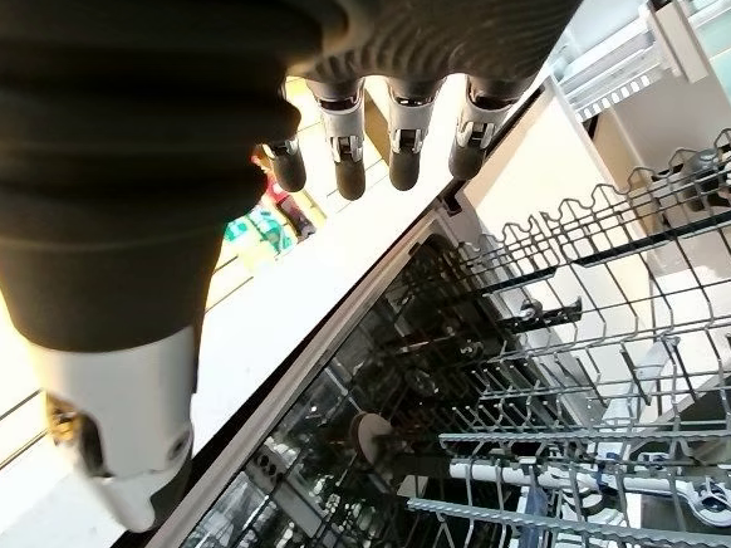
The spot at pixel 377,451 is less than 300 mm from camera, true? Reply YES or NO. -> NO.
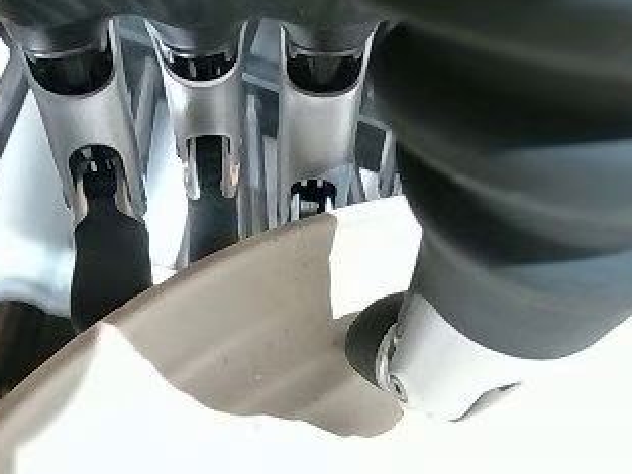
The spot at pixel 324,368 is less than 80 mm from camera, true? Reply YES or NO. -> NO.
